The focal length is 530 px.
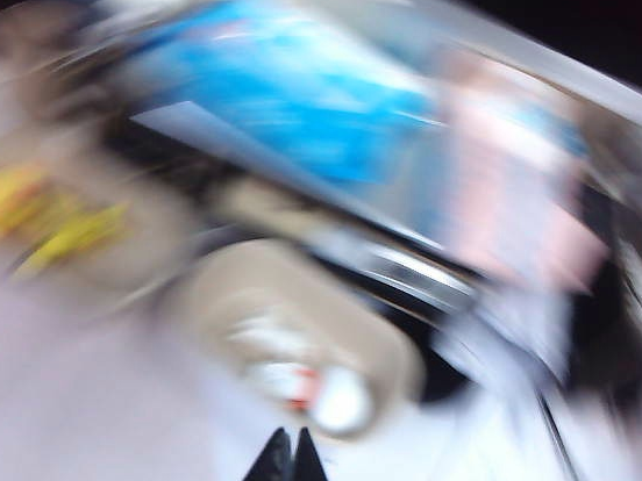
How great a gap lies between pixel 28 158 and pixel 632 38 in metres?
0.495

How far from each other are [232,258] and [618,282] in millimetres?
322

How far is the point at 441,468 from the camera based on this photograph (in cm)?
41.2

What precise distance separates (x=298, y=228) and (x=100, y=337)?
17.5 cm

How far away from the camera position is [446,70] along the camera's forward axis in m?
0.472

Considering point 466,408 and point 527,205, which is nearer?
point 527,205

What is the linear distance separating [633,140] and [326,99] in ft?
1.039

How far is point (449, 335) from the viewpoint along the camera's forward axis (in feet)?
1.393

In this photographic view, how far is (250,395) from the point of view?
41.3 centimetres

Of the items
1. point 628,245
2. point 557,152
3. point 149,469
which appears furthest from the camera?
point 628,245

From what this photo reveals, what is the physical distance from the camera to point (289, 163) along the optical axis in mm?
409

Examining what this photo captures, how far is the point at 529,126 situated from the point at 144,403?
0.359 meters

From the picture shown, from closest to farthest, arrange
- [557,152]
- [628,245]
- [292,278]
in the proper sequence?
[557,152]
[292,278]
[628,245]

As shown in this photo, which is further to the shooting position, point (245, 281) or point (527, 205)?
point (245, 281)

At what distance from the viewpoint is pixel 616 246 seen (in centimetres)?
45.1

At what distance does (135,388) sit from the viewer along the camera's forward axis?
0.398 metres

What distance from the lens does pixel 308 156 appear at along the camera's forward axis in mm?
405

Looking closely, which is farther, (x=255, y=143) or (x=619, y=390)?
(x=619, y=390)

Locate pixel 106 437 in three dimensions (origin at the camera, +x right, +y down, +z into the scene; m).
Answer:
(-0.146, 0.134, 0.372)

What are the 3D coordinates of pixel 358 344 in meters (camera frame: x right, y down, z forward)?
(0.032, 0.087, 0.443)

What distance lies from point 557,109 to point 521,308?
0.599ft

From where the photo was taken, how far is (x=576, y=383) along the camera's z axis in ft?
1.604

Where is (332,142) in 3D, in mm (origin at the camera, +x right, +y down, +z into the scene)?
(9, -76, 406)
